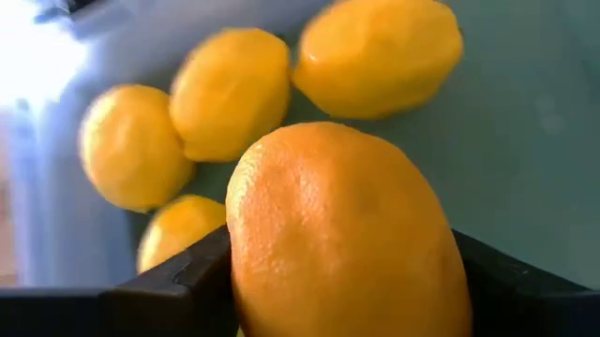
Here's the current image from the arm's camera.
> I want the one farther from the camera, the yellow-orange lemon at column 347, row 235 or point column 550, row 228. Reply in plain English.
Of the yellow-orange lemon at column 347, row 235 and point column 550, row 228, the one with the larger depth is point column 550, row 228.
> is point column 406, row 233 nearer to camera compared to point column 542, row 162
Return a boolean.
True
> Taking 12 cm as the threshold, is point column 410, row 246 beyond it from the camera? Return a boolean.
False
> Depth-wise, how much farther is point column 108, row 191 than point column 273, row 219, in centimeters? Reply in plain English.
Taking point column 273, row 219 as the reference, point column 108, row 191 is farther away by 8.1 cm.
